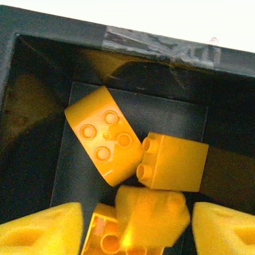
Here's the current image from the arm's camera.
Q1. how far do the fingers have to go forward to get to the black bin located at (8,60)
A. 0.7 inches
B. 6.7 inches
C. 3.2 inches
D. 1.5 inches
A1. A.

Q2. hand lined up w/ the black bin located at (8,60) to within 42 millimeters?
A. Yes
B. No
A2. B.

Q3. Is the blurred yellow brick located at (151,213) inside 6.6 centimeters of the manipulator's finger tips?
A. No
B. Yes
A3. B.

